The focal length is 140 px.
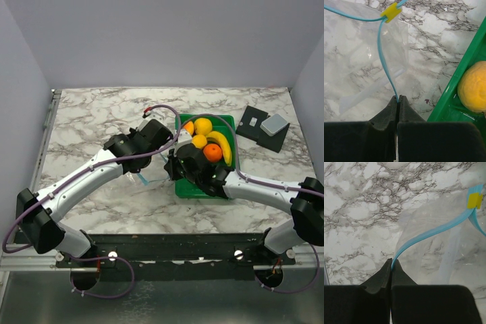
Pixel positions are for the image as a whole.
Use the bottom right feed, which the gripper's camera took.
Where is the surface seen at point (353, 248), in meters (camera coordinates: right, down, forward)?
(-0.167, 0.018, 0.425)

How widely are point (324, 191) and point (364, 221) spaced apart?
0.20m

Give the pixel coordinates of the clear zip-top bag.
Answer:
(436, 239)

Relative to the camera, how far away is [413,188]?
339 millimetres

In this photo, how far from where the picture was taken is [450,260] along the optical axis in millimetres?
323

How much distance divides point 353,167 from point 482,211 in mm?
370

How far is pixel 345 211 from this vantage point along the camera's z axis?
0.42 m

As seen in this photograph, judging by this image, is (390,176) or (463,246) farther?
(390,176)

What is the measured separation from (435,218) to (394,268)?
24.4cm

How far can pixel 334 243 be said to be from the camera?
0.45m

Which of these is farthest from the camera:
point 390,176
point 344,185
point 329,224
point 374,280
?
point 329,224

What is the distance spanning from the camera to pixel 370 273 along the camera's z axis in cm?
41.0

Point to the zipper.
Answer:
(426, 236)

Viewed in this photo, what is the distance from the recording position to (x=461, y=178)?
29.9 centimetres

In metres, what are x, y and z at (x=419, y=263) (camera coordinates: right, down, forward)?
(0.036, 0.053, 0.351)

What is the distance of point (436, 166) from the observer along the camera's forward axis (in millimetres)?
315

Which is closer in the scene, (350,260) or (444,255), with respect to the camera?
(444,255)

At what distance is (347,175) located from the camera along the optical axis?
40.7 cm
